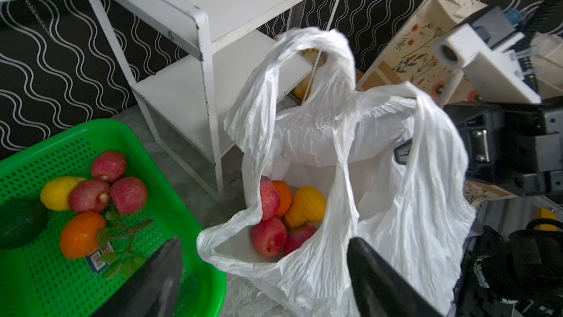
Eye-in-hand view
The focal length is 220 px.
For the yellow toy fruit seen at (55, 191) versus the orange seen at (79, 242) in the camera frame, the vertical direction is up.
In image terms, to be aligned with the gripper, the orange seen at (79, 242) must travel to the right.
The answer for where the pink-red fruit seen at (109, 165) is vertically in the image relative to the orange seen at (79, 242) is up.
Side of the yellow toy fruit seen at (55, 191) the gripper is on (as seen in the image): right
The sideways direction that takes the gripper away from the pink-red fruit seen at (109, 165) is right.
